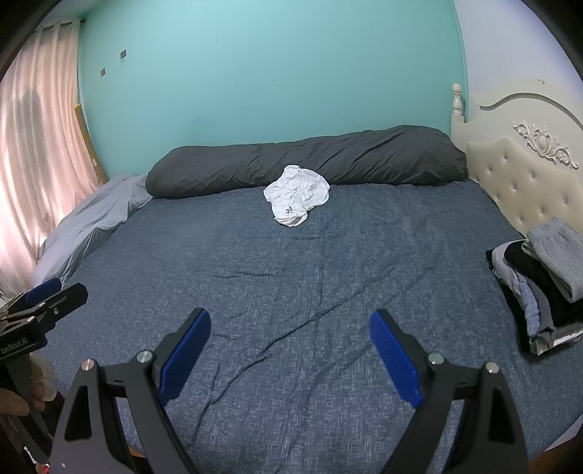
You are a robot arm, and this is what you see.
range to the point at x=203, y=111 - 111.1 cm
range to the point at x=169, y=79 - 96.6 cm
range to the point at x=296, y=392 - 35.4 cm
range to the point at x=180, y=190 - 107.2 cm
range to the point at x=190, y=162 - 108.3 cm
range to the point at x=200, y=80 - 98.5 cm
